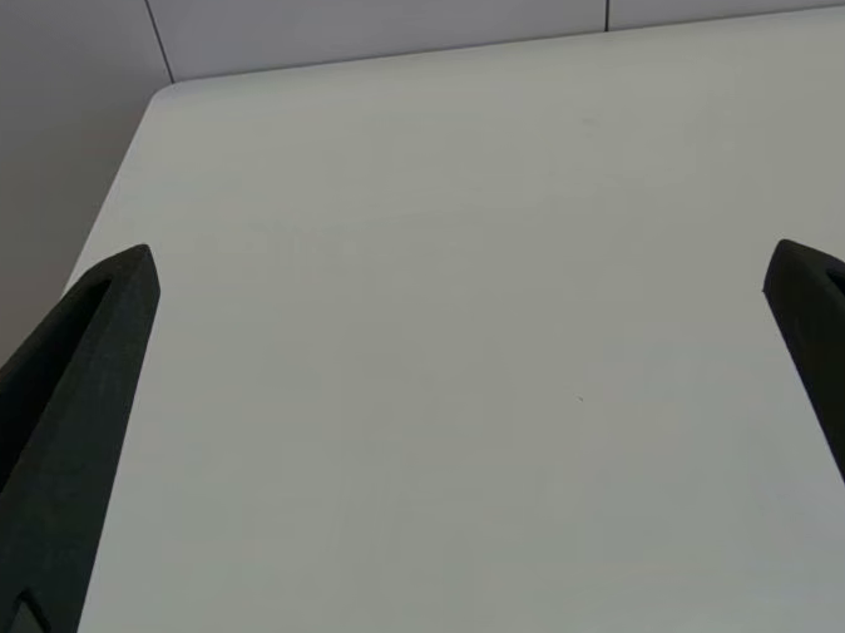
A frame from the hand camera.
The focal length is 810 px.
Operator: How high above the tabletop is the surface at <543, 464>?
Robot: about 0.0 cm
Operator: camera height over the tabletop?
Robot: about 32.0 cm
